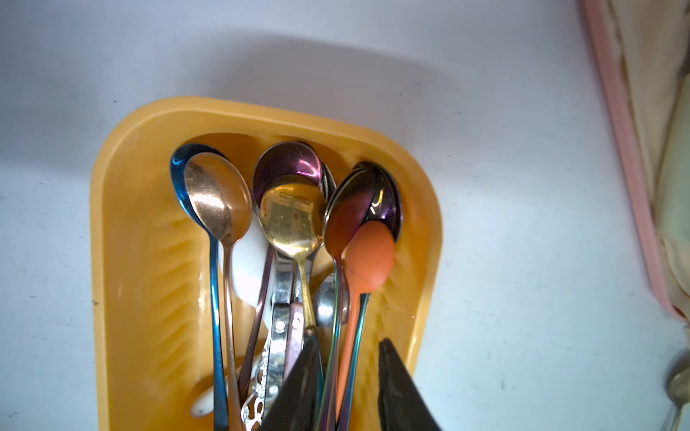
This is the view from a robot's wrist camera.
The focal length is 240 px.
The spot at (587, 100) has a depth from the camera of 16.2cm.
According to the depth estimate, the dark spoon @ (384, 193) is 13.1cm from the camera.
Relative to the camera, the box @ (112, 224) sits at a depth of 11.0cm.
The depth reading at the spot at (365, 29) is 15.3cm.
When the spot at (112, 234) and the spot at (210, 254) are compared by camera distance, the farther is the spot at (210, 254).
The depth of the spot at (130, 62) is 15.6cm.
